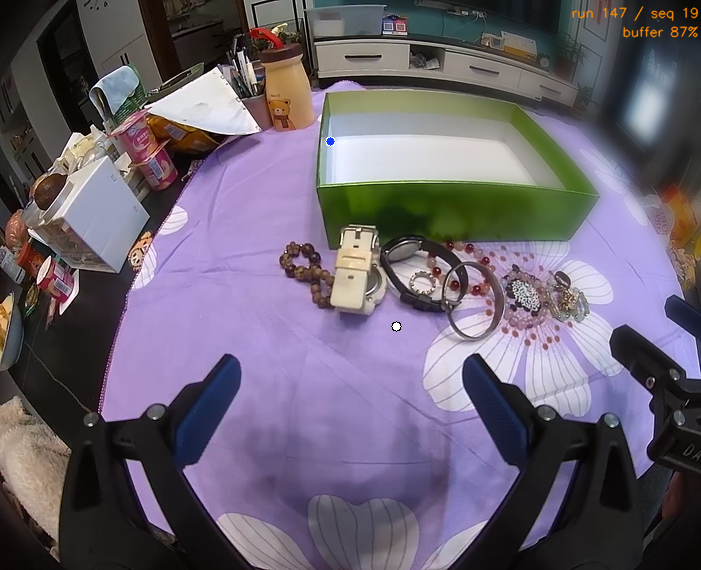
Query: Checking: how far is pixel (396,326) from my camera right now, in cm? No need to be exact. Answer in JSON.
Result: {"value_cm": 20}
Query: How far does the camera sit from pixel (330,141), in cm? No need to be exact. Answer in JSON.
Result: {"value_cm": 30}
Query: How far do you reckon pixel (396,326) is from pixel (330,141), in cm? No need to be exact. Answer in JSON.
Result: {"value_cm": 23}
